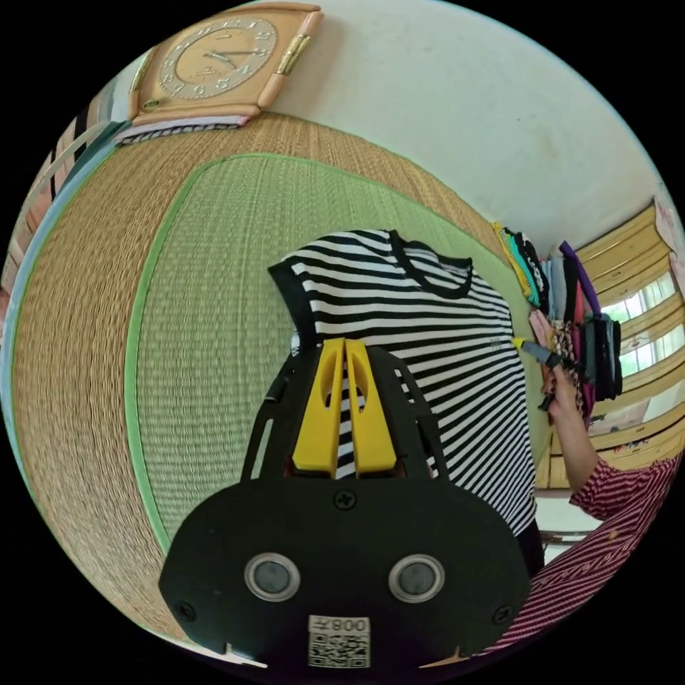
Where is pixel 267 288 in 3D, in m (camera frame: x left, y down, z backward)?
(0.074, -0.056, -0.172)

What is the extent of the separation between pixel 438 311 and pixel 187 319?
1.003 feet

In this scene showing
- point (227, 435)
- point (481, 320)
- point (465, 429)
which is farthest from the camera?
point (481, 320)

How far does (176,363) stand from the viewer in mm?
122

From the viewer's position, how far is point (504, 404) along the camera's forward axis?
324 mm

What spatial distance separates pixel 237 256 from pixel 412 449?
0.207m

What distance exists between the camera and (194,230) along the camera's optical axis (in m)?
0.148

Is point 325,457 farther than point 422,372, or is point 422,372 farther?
point 422,372

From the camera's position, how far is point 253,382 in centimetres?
14.9

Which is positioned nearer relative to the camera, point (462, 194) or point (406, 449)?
point (406, 449)

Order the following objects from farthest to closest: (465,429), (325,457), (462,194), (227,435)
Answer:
(462,194) > (465,429) > (227,435) > (325,457)

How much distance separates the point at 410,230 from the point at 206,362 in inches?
14.18

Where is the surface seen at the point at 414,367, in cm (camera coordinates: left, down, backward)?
(-8.1, 2.2, -23.0)

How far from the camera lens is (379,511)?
0.144ft

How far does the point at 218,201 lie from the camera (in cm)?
16.6

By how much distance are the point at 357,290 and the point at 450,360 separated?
0.169m

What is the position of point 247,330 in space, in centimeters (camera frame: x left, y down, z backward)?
(8.4, -1.6, -15.6)

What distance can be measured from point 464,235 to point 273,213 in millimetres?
504

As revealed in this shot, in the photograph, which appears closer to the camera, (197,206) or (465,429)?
(197,206)

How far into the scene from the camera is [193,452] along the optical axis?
0.368 feet

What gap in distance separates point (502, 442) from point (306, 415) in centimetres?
41.7

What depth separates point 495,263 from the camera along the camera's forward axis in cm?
52.4

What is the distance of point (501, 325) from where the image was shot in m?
0.388
